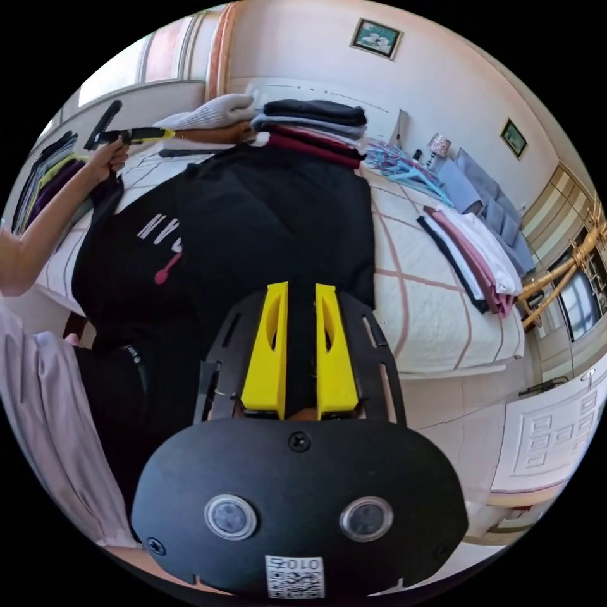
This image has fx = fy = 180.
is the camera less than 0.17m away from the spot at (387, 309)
nope
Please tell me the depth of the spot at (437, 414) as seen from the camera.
0.740m
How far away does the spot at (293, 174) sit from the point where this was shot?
0.378m
